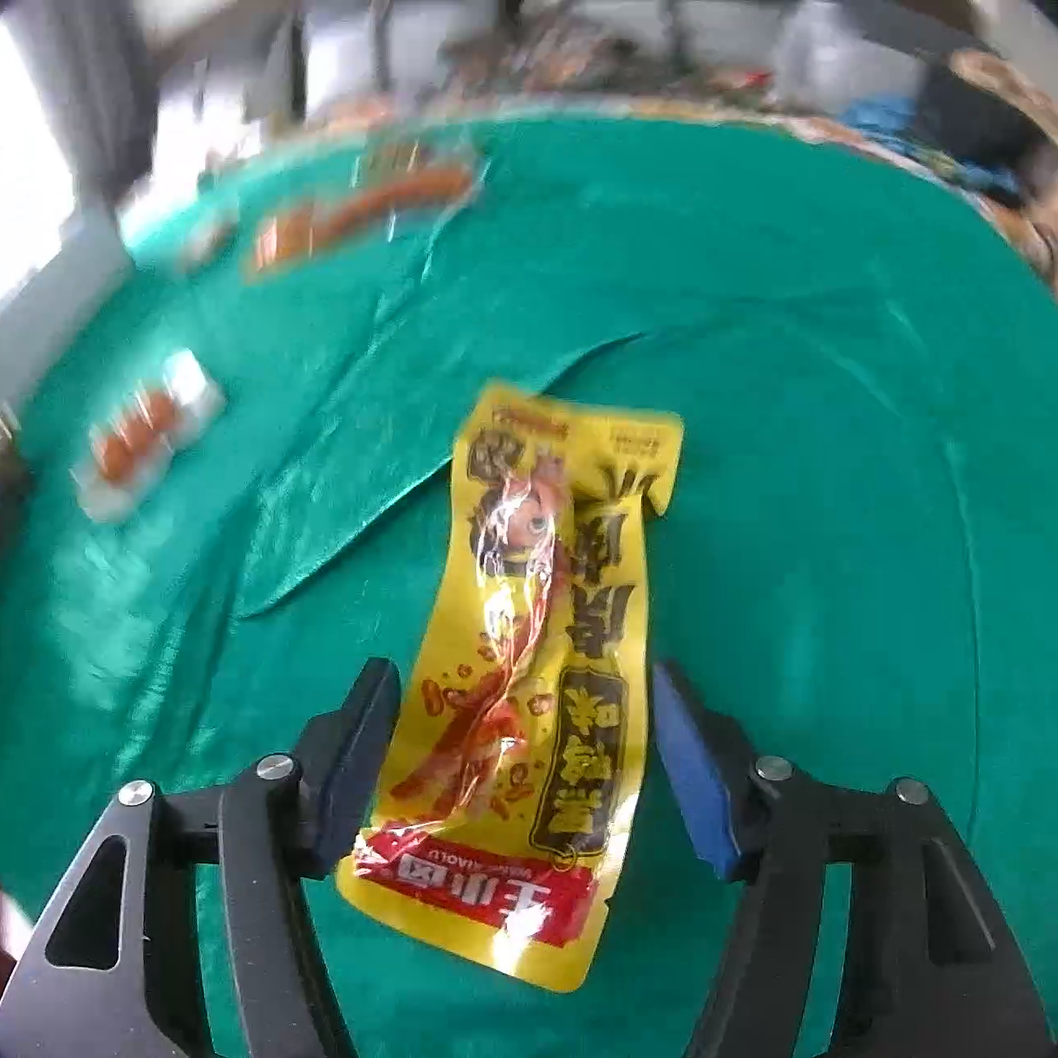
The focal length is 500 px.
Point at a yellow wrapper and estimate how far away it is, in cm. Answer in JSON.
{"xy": [490, 850], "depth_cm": 8.8}
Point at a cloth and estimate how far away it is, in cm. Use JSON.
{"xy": [897, 570], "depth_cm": 11.3}
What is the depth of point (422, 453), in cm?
14.7
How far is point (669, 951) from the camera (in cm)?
7.9
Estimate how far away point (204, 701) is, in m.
0.115
